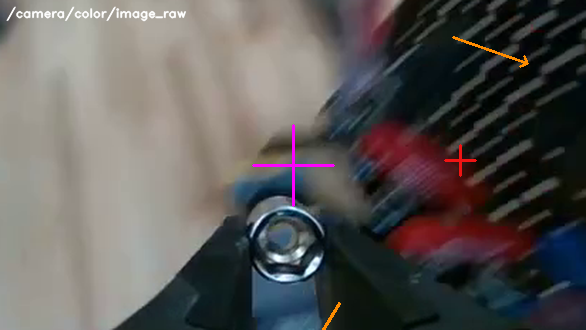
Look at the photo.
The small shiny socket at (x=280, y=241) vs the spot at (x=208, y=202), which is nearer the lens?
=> the small shiny socket at (x=280, y=241)
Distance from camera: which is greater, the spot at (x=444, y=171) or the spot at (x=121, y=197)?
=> the spot at (x=121, y=197)
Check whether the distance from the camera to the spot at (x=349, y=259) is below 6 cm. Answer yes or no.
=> no
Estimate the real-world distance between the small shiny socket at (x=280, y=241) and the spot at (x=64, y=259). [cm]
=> 25.5 cm
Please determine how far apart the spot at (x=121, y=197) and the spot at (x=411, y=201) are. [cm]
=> 20.7 cm
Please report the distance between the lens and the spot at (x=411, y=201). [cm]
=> 30.6 cm
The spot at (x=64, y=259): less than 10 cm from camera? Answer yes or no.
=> no
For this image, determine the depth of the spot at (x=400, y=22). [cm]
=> 34.6 cm
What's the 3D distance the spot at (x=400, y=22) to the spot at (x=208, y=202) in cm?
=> 19.8 cm
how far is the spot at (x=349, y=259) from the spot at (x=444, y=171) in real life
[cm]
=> 22.1 cm
